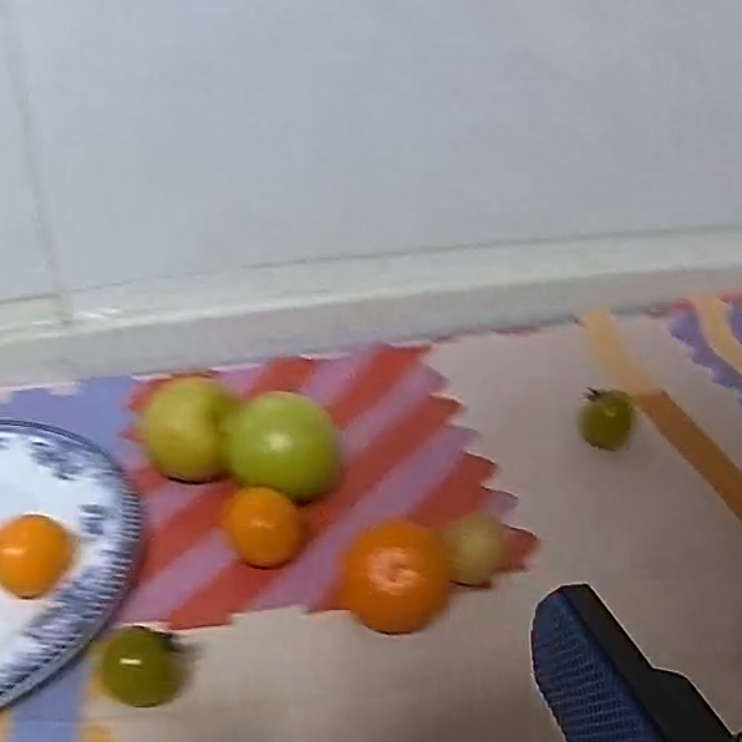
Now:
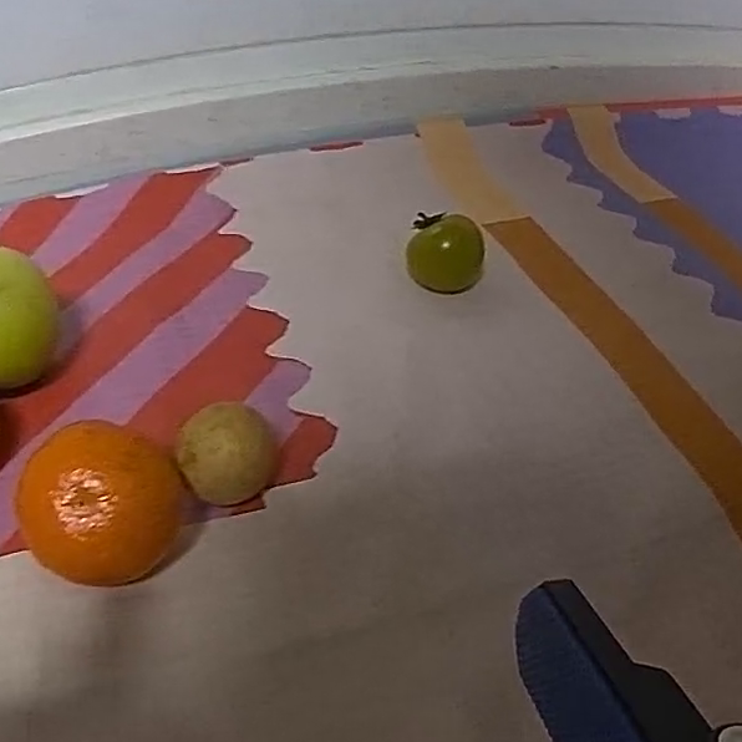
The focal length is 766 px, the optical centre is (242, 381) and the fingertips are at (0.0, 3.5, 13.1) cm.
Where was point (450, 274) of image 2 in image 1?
[611, 435]
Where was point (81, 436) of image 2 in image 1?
[389, 529]
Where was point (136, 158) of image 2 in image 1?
[365, 332]
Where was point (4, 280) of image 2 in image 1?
[308, 420]
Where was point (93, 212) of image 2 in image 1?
[336, 372]
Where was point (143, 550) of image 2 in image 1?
[428, 606]
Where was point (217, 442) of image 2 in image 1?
[474, 537]
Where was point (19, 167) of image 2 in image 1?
[271, 331]
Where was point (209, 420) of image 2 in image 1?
[469, 522]
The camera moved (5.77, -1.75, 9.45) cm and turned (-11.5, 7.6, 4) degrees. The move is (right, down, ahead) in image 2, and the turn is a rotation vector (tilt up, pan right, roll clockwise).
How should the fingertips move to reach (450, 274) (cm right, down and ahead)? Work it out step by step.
Same point in image 1: (611, 435)
Lens distortion: too large to triangulate
Depth ~ 26.6 cm
Right of the camera ~ 7.5 cm
Down from the camera ~ -3.8 cm
From the fingertips = (right, down, depth) - fingertips = (7.5, -3.8, 26.6) - (0.0, 3.5, 13.1) = (7.5, -7.3, 13.5) cm
If I closed now, would that point be between the fingertips? no
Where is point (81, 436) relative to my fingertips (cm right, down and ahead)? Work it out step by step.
Same point in image 1: (389, 529)
Lens distortion: small
With the camera's turn undone = (389, 529) rotated by (11.5, -7.6, -4) degrees = (288, 365)
Parallax in x = 288 - 81 = 207 px
Pixels from centre = 288 - 242 = 46 px
Depth = (focal length * move right - pixels from centre * move ahead) / parallax = (766 * 5.77 - 46 * 9.45) / 207 = (4419.82 - 434.7) / 207 = 3985.12 / 207 = 19.3 cm
Right of the camera = (x - centre x) * depth / focal length = (81 - 242) * 19.3 / 766 = -4.1 cm
Down from the camera = (y - centre y) * depth / focal length = (436 - 381) * 19.3 / 766 = 1.4 cm
From the fingertips = (right, down, depth) - fingertips = (-4.1, 1.4, 19.3) - (0.0, 3.5, 13.1) = (-4.1, -2.1, 6.2) cm
If I closed now, would that point be between the fingertips? no
